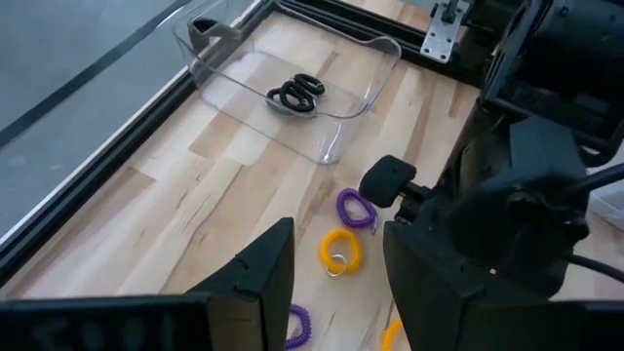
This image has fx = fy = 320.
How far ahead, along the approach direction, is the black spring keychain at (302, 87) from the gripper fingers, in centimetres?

40.0 cm ahead.

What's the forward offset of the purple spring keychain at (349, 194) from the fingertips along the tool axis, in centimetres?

Roughly 27.9 cm ahead of the tips.

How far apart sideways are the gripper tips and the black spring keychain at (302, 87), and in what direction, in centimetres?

Around 3.0 cm left.

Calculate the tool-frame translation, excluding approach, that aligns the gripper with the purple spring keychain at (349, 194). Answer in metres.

Shift 0.033 m right and 0.103 m down.

